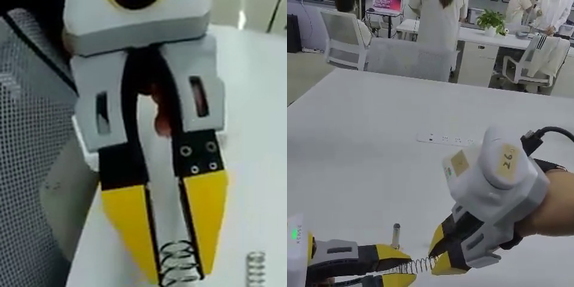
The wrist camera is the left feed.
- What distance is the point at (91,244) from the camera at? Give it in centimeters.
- approximately 24.7cm
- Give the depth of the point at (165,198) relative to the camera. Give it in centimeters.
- approximately 27.1cm
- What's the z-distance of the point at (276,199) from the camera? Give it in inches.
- approximately 10.2in
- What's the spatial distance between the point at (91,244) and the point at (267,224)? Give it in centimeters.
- approximately 16.3cm
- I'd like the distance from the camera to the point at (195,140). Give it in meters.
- approximately 0.140m
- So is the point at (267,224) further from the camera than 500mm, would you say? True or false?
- false
